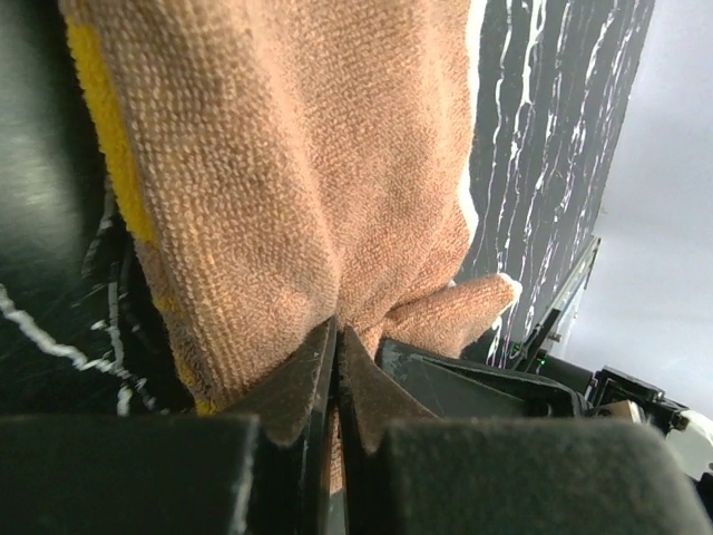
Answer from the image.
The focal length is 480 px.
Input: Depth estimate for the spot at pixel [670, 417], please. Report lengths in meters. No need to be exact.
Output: 0.44
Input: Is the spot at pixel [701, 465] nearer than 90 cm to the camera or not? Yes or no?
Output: yes
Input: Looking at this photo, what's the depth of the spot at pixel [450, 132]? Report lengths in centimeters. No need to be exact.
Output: 15
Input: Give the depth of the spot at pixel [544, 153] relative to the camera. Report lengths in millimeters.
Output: 326
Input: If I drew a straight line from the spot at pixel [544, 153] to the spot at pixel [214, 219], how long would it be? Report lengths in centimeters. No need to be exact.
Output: 29
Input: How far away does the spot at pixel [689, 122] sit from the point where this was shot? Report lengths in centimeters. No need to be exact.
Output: 59
